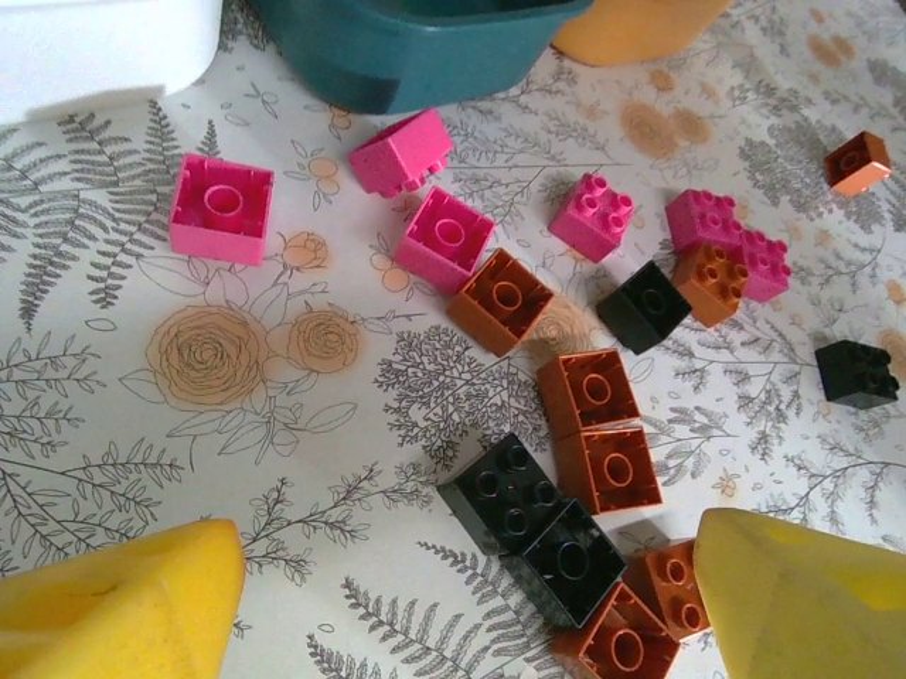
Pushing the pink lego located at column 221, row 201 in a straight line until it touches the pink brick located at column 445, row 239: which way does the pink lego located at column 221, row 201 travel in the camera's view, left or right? right
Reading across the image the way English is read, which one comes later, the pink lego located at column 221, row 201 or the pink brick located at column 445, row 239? the pink brick
